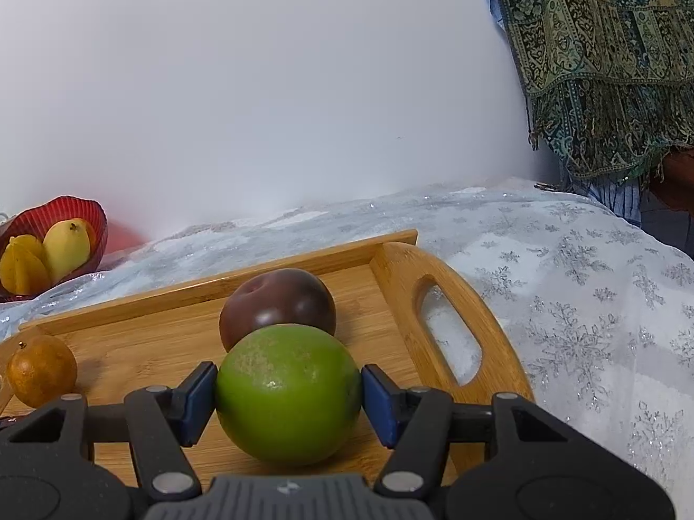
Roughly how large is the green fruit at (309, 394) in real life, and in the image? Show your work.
Actual size ≈ 4.8 cm
Opposite edges: (217, 398), (361, 392)
Size in pixels = √((361 − 217)² + (398 − 392)²) = 144 px
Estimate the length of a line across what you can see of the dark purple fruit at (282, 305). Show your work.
Actual size ≈ 6.4 cm
Opposite edges: (220, 314), (333, 298)
Size in pixels = √((333 − 220)² + (314 − 298)²) = 114 px
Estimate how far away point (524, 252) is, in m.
0.280
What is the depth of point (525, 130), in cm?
55.1
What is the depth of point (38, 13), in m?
0.480
